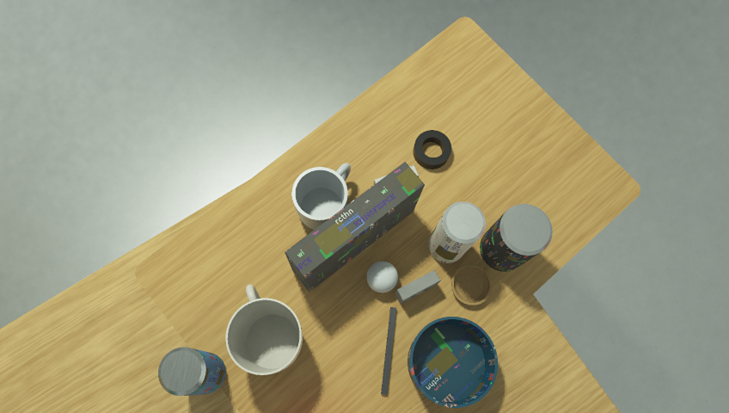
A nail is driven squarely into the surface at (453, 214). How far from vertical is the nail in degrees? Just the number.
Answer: 1
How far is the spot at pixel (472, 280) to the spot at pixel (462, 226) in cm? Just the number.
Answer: 14.3
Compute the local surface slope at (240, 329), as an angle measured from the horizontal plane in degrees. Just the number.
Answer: 85
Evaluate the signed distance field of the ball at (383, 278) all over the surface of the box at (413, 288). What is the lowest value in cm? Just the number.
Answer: 0.6
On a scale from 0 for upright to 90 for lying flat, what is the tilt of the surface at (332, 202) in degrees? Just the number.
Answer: 90
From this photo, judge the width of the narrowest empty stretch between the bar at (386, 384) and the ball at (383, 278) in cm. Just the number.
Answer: 2.2
